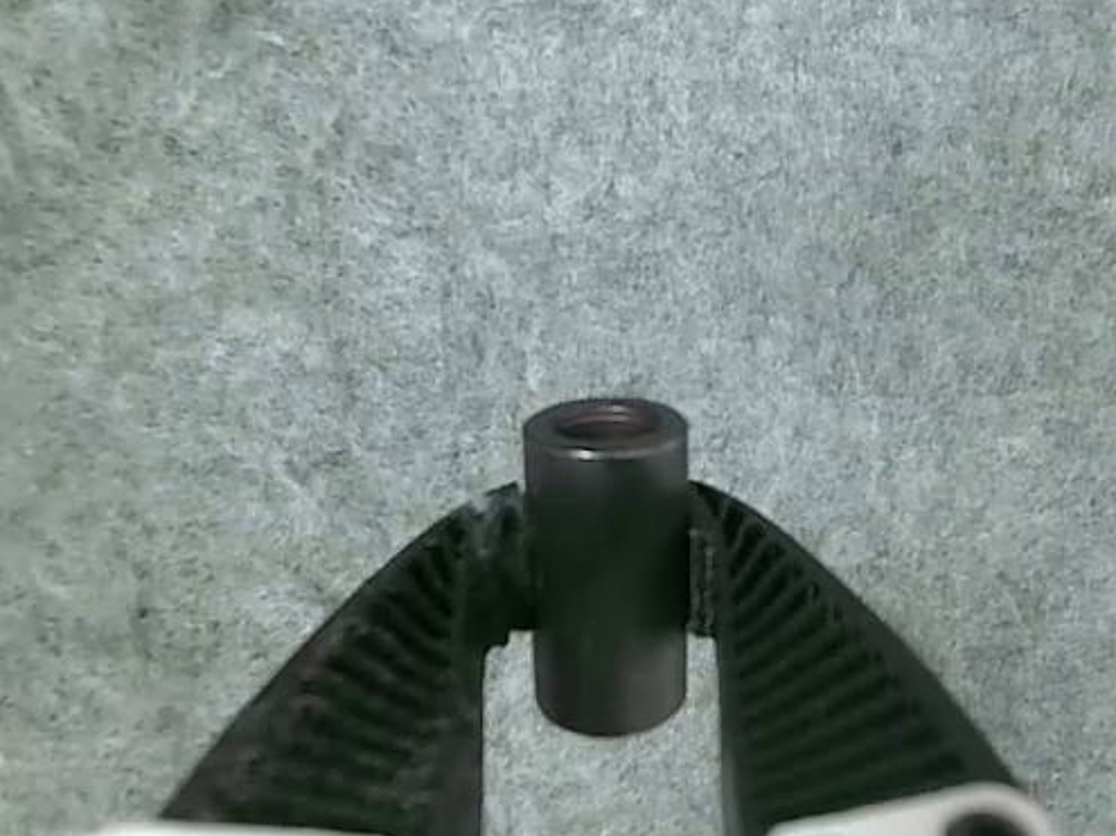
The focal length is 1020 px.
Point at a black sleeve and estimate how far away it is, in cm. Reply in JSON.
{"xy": [607, 605], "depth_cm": 12.6}
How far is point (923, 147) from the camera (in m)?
0.21
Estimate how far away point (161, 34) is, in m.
0.19
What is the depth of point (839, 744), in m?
0.09
